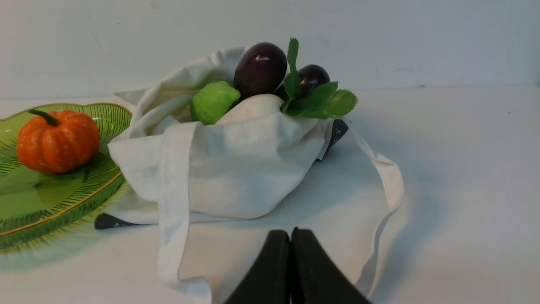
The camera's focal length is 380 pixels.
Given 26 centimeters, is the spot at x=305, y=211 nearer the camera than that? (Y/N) N
